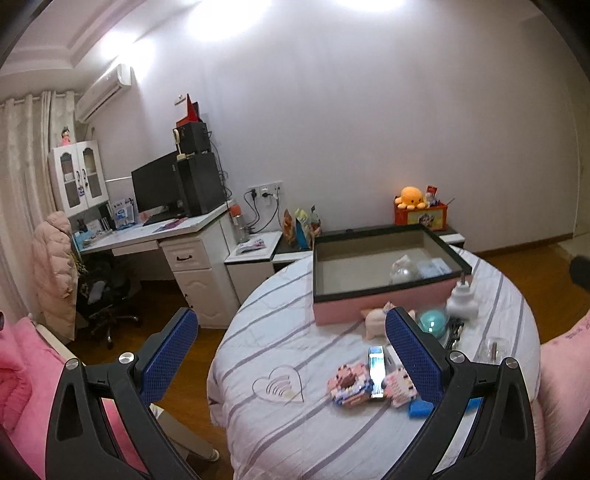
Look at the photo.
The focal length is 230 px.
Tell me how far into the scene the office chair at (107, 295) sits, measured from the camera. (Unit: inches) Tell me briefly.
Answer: The estimated depth of the office chair at (107, 295) from the camera is 51.1 in.
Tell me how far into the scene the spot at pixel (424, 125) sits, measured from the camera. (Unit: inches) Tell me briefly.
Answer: The estimated depth of the spot at pixel (424, 125) from the camera is 46.4 in.
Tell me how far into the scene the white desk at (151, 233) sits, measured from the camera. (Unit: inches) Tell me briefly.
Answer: The estimated depth of the white desk at (151, 233) from the camera is 47.8 in.
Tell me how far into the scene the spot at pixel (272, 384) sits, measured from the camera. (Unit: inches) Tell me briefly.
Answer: The estimated depth of the spot at pixel (272, 384) from the camera is 10.1 in.
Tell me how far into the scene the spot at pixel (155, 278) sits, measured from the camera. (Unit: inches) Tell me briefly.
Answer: The estimated depth of the spot at pixel (155, 278) from the camera is 82.8 in.
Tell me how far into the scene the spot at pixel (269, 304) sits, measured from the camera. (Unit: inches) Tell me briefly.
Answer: The estimated depth of the spot at pixel (269, 304) from the camera is 16.7 in.
